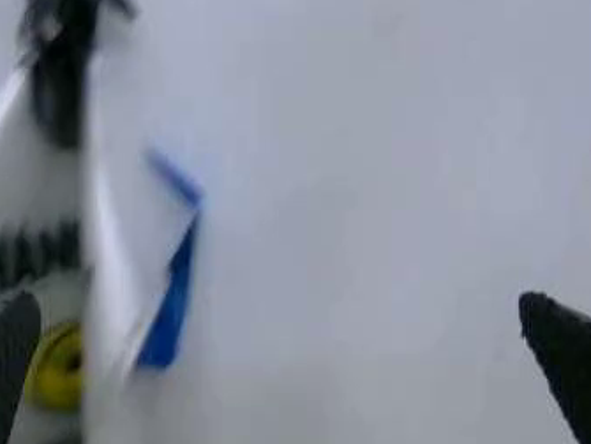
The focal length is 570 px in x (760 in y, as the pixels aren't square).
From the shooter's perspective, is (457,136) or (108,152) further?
(457,136)

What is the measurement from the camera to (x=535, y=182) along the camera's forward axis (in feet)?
1.593

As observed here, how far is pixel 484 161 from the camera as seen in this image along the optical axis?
18.95 inches

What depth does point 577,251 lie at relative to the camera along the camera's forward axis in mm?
493

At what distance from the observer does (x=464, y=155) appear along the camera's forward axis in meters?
0.480

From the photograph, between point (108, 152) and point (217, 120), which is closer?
point (108, 152)

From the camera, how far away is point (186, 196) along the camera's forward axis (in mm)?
434

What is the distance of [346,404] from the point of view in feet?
1.610

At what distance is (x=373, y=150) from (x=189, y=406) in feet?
0.718

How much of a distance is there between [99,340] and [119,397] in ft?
0.098

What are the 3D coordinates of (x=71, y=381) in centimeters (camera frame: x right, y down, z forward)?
(-19.0, 10.1, 46.0)

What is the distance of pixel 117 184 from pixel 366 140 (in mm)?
199

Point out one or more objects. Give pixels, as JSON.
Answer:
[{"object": "white bag", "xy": [2, 284]}]

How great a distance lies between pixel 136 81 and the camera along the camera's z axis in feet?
1.494

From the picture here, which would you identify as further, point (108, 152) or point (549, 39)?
point (549, 39)

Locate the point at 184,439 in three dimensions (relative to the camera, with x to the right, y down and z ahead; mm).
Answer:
(-96, 141, 476)

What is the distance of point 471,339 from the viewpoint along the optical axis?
493 millimetres

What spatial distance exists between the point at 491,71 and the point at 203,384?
11.63 inches
